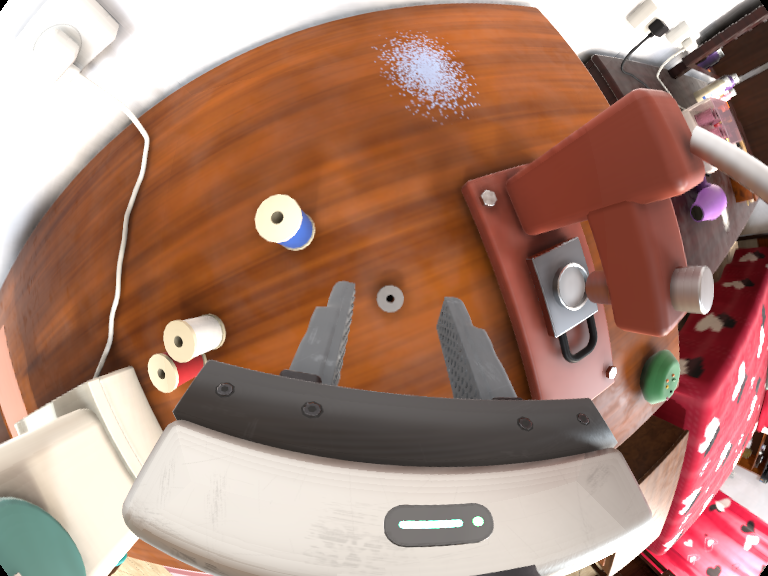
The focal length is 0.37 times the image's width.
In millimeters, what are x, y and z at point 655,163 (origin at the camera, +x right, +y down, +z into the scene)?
(114, -52, 72)

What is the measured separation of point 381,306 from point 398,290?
0.018 metres

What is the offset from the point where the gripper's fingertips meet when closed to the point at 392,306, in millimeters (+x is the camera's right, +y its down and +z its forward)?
(-1, 4, 63)

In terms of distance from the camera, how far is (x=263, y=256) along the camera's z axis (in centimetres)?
22.1

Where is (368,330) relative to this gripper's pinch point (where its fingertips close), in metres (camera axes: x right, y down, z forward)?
(-0.020, 0.024, 0.074)

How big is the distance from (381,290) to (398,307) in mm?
18

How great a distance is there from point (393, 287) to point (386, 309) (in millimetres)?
17

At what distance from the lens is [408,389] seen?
9.01 inches

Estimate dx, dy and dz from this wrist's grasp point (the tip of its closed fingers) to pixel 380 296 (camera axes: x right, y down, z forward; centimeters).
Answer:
(-1.0, -0.3, 6.2)

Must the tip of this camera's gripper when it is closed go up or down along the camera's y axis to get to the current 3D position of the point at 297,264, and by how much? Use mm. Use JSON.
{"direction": "up", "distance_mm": 29}

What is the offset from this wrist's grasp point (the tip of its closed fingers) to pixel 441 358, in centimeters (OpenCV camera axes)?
(4.1, 4.9, 7.8)

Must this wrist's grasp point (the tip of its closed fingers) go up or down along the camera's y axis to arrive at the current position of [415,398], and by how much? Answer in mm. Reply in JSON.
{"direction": "down", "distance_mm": 16}

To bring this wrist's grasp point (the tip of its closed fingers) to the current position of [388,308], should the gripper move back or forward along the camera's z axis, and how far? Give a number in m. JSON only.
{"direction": "forward", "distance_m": 0.063}

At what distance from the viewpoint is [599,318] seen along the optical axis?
8.55 inches

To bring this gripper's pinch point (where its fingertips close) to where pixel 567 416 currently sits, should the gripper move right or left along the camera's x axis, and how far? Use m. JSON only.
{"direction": "right", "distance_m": 0.042}

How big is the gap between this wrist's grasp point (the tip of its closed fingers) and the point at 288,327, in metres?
0.113

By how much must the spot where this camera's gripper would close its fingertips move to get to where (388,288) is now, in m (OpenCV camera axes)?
(-0.004, -0.009, 0.063)

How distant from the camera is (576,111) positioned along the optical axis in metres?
0.234

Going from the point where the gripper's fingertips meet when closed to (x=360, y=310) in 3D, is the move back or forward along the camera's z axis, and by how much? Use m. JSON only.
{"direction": "forward", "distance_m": 0.073}

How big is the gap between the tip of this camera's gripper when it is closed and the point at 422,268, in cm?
8.3
